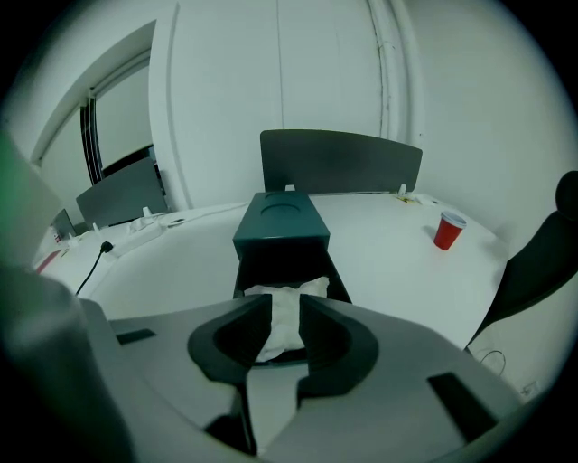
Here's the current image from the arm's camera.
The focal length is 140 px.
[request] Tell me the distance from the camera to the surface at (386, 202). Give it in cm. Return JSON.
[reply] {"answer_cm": 50.5}
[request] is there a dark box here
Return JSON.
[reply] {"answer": true}
